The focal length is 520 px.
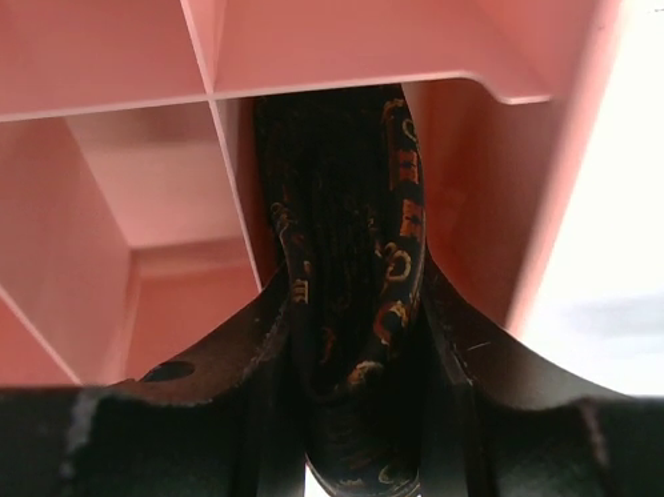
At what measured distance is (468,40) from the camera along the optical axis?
11.4cm

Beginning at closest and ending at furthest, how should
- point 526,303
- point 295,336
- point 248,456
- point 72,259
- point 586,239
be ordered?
point 248,456 < point 295,336 < point 526,303 < point 72,259 < point 586,239

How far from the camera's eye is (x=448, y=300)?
0.346 ft

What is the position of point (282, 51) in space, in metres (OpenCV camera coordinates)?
(-0.011, -0.042, 0.114)

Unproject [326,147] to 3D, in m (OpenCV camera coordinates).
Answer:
(-0.001, -0.024, 0.128)

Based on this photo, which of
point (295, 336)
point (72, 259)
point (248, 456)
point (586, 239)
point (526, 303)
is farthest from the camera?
point (586, 239)

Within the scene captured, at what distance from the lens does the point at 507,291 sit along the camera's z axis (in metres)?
0.13

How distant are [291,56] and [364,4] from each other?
1.14 inches

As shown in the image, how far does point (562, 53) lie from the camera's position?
9.6 cm

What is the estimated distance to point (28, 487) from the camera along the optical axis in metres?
0.03

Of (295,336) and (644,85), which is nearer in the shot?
(295,336)

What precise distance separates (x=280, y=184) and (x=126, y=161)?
0.09 m

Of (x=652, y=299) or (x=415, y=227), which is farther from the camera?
(x=652, y=299)

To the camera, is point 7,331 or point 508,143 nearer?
point 508,143

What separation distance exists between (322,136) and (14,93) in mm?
65

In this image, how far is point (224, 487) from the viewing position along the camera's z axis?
0.06m

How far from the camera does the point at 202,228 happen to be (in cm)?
20.7

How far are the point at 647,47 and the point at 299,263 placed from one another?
0.16 metres

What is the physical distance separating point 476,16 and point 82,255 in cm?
13.9

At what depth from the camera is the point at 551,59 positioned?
9.9 cm

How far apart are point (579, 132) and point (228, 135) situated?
7.2cm

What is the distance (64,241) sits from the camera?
6.53 inches

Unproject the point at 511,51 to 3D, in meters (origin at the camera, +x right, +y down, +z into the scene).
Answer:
(0.038, -0.042, 0.110)
